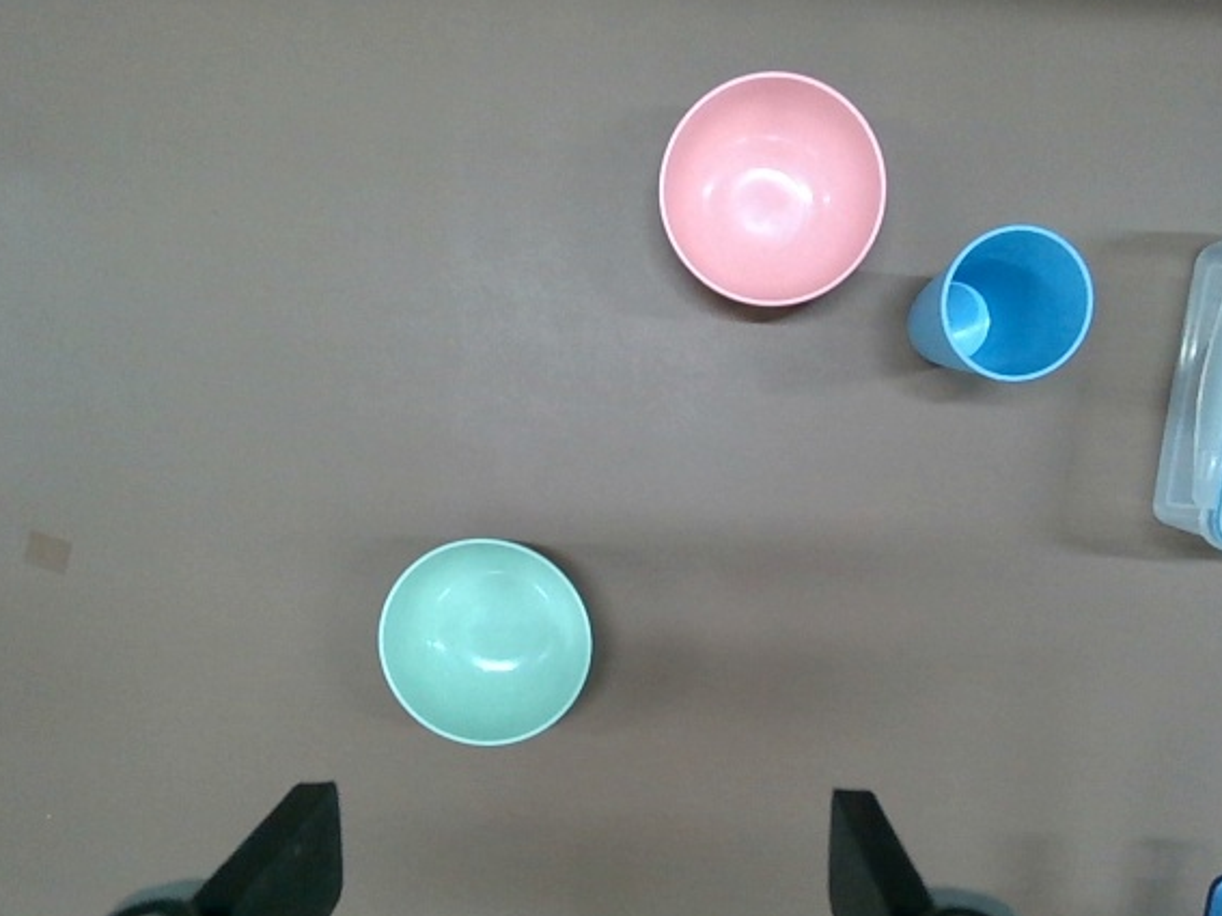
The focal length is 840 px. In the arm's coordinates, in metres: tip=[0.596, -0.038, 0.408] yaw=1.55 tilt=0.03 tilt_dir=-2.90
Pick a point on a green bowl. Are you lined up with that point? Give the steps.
Green bowl: at (488, 639)
Where the gripper would land: (631, 538)
Error right in the picture ≈ -0.100 m
Error up in the picture ≈ -0.067 m
Picture right, in the arm's axes = (cos(yaw), sin(yaw)) = (cos(1.55), sin(1.55)) = (0.021, 1.000)
Picture up, in the arm's axes = (-sin(yaw), cos(yaw)) = (-1.000, 0.021)
Move = error right × picture right + error up × picture up = -0.100 × (0.021, 1.000) + (-0.067) × (-1.000, 0.021) = (0.065, -0.101) m
Goal = tip + move = (0.596, -0.038) + (0.065, -0.101) = (0.661, -0.139) m
Length of the move = √(0.065² + (-0.101)²) = 0.120 m
Lined up (within 0.02 m)? 0.120 ≥ 0.02, so no
